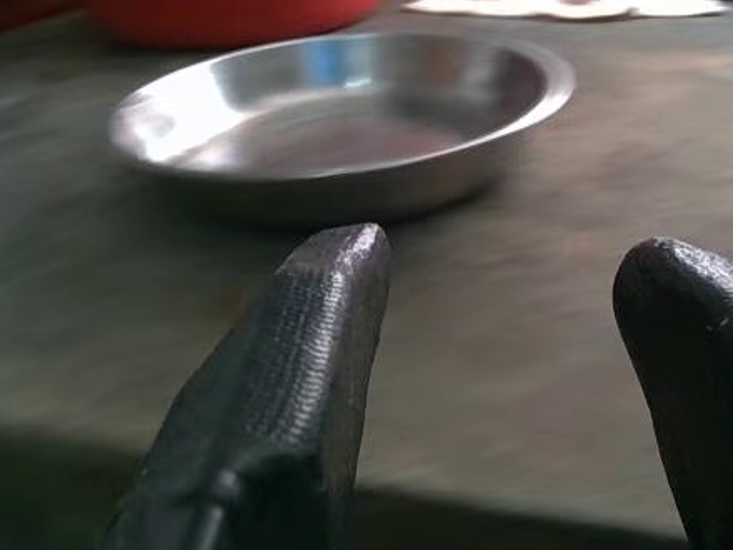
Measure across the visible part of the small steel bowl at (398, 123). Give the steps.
Physical size ≈ 14.7 cm
Edges: (116, 149), (556, 110)
Size in pixels = sqrt((556 - 116)^2 + (149 - 110)^2) = 442 px
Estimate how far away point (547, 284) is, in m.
0.191
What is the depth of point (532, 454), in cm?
13.7
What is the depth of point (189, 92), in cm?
28.1
